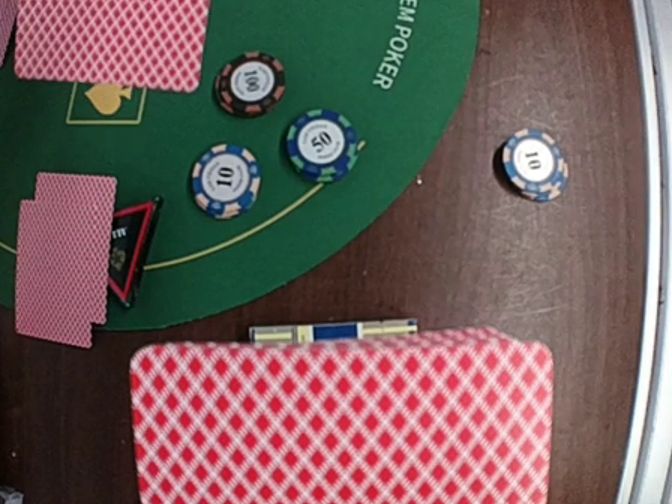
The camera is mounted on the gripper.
Estimate the depth separation of point (512,17) relative to point (35,27). I need it in m.
Answer: about 0.190 m
In this picture, how far from the camera is point (66,201)? I need it in m.
Answer: about 0.279 m
I'd like to know the distance between point (35,27) and point (362,71). I need it in m.
Answer: about 0.216 m
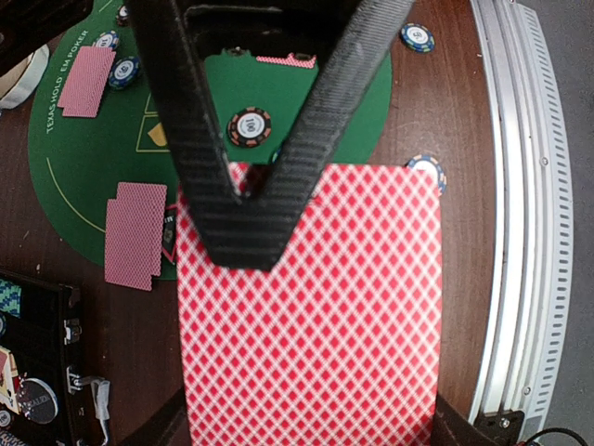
Estimate the depth separation of point (481,137) relative to point (337,169). I need it in m.
Answer: about 0.232 m
In this picture, how far from the camera is point (254,91)? I need it in m.
Answer: about 0.301 m
I'd like to know the distance between point (88,38) and point (102,18). I need it in m.
Answer: about 0.039 m
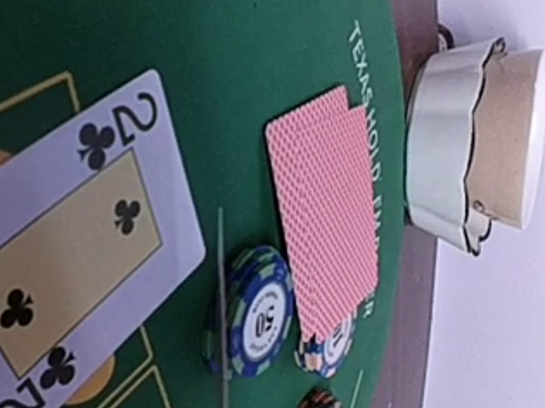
In this picture, how far from the camera is point (141,282)? I need it in m.
Answer: about 0.156 m
I'd like to know the distance between point (25,284) and point (115,301). I need it in m.
Answer: about 0.031 m
